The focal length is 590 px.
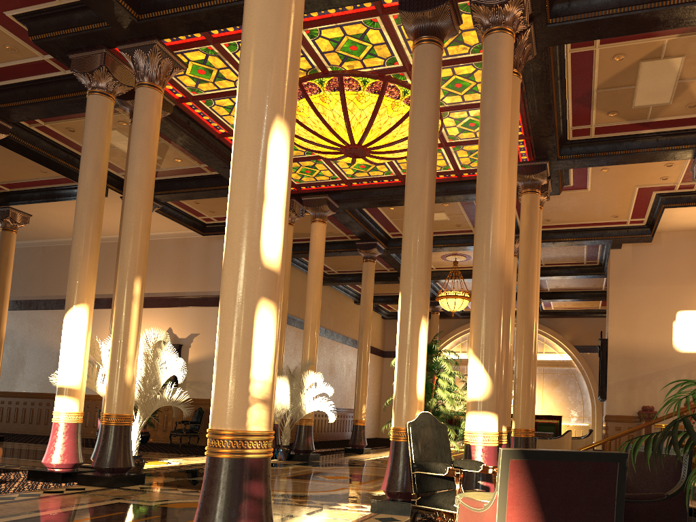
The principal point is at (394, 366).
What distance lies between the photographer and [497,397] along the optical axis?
6.27m

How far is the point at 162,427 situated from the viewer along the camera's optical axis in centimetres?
1727

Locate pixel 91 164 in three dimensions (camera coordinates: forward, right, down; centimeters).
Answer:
(815, -422, -279)

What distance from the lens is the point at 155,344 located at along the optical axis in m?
8.98

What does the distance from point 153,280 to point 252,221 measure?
16144 mm

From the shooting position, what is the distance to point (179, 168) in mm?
12753

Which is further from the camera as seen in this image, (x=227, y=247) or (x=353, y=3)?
(x=353, y=3)

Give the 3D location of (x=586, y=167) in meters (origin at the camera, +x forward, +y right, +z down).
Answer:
(11.20, 3.58, -3.77)

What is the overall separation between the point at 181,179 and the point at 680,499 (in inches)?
503

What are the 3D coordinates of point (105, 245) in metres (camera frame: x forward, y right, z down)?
(18.59, -9.16, -3.82)

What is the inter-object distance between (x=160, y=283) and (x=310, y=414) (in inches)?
314

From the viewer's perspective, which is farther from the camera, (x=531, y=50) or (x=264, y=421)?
(x=531, y=50)

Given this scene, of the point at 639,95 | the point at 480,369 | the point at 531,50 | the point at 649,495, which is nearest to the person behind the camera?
the point at 649,495

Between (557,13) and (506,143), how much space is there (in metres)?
2.12

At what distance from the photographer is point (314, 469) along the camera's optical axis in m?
11.0

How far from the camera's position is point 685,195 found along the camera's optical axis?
509 inches

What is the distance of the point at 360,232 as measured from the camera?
15.8m

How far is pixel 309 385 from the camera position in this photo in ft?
41.5

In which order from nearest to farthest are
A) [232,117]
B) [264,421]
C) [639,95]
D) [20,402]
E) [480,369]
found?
[264,421] → [480,369] → [639,95] → [232,117] → [20,402]

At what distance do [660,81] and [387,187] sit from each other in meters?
6.04

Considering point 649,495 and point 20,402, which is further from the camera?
point 20,402

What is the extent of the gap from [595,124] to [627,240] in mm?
5941

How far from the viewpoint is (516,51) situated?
732cm
